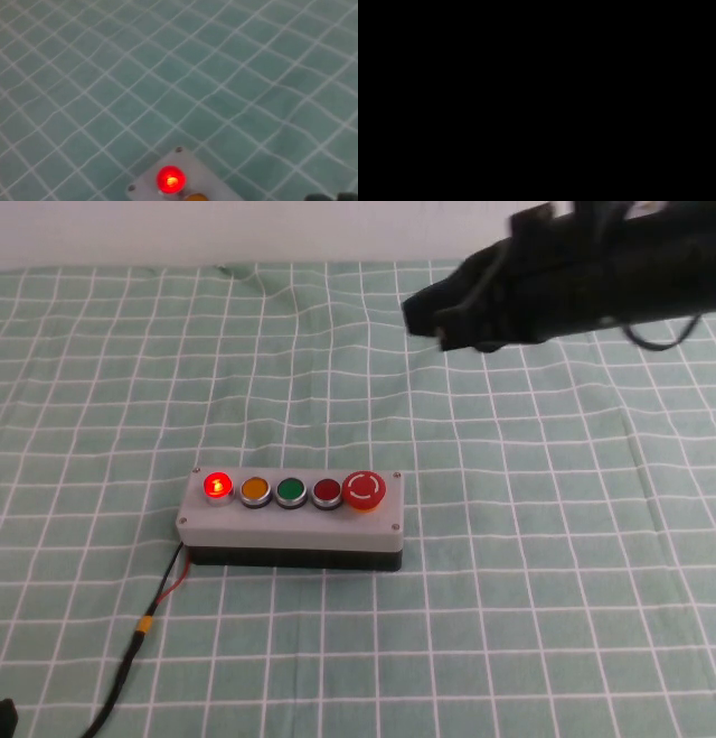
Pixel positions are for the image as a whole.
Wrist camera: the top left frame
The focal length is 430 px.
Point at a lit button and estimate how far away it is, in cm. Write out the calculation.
Location: (171, 180)
Edges: (160, 170), (181, 190)
Apparent size = sqrt((181 - 160)^2 + (190 - 170)^2) = 29 px
Actual size ≈ 2.6 cm
Depth = focal length * actual size / apparent size = 430 * 2.6 / 29 = 38.6 cm
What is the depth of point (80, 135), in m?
0.551
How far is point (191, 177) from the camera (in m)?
0.399
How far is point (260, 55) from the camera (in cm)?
55.3
